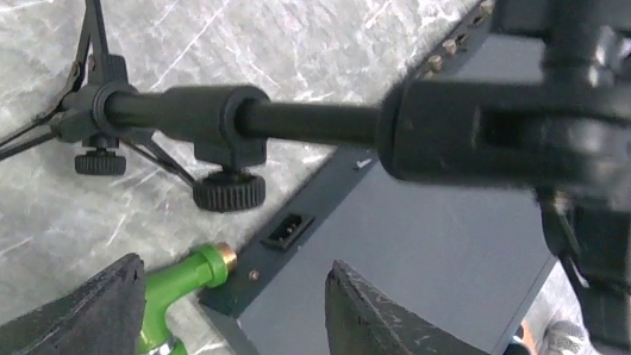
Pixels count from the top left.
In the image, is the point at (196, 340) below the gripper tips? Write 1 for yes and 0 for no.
1.
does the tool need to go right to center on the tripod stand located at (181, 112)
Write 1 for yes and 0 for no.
0
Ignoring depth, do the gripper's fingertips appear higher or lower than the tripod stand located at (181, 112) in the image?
Lower.
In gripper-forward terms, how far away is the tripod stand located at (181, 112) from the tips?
4.1 cm.
